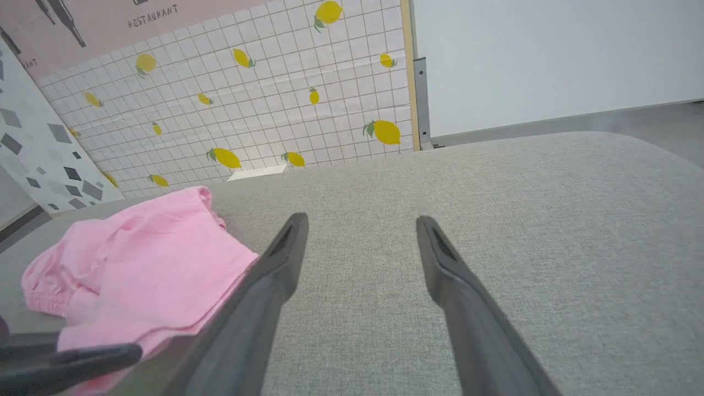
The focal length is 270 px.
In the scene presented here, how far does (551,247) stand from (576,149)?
0.194 metres

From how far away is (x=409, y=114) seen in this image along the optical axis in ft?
2.739

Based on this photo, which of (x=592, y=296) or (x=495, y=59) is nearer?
(x=592, y=296)

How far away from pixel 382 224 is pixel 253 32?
0.739 m

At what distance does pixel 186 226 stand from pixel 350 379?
20.4 cm

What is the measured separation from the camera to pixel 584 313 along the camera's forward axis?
0.554 ft

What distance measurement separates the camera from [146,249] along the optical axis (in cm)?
23.8

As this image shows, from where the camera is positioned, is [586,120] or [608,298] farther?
[586,120]

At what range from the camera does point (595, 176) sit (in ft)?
0.906

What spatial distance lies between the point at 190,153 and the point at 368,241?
97.1 cm

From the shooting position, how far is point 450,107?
99.8cm

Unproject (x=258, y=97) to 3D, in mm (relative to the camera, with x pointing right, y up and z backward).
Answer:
(-293, 308, -848)

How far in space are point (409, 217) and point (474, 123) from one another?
0.904 metres

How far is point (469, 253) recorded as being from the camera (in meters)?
0.222

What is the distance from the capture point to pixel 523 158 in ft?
1.085

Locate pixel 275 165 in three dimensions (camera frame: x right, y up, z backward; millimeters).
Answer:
(-279, 112, -985)

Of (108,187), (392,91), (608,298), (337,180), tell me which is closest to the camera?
(608,298)

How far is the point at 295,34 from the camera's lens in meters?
0.740

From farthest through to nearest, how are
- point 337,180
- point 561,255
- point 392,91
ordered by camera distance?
point 392,91, point 337,180, point 561,255

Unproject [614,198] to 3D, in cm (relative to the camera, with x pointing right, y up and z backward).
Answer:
(24.2, -0.2, -24.6)

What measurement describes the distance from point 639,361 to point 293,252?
202mm

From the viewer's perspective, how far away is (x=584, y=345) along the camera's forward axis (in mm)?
155

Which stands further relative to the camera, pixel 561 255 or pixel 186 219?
pixel 186 219
